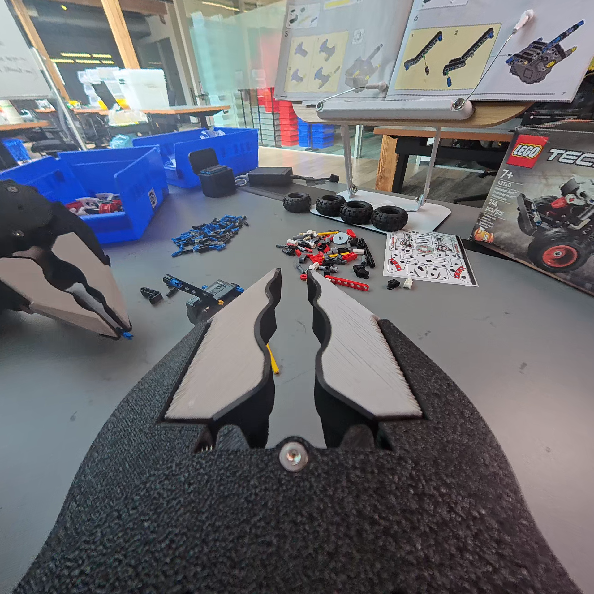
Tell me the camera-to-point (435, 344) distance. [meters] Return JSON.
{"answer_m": 0.229}

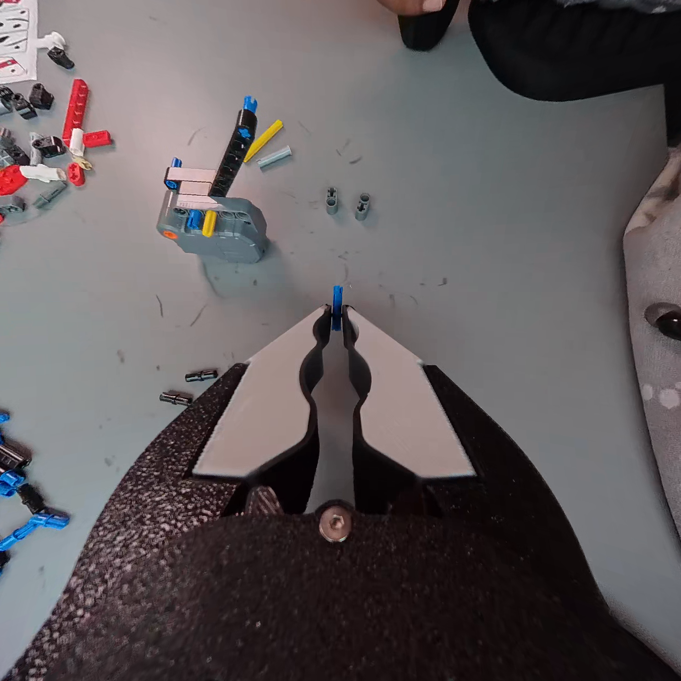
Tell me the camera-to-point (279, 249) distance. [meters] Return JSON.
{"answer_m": 0.180}

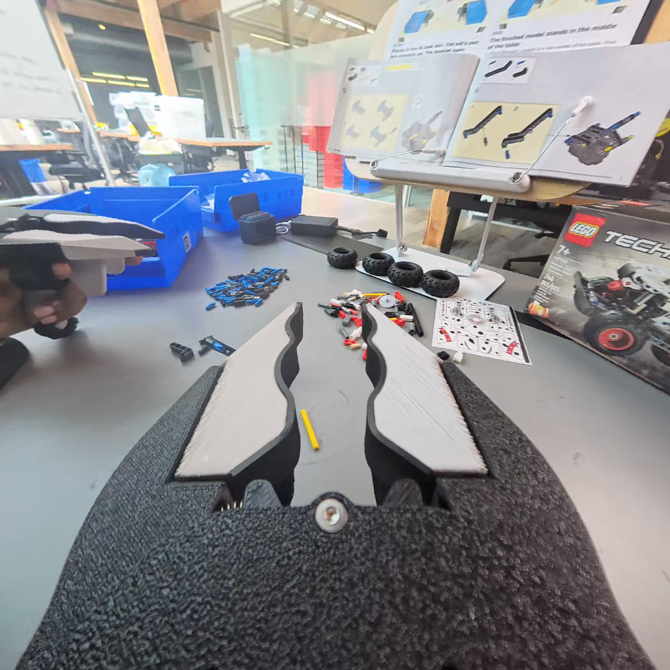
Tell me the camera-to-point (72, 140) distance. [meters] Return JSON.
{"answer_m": 3.318}

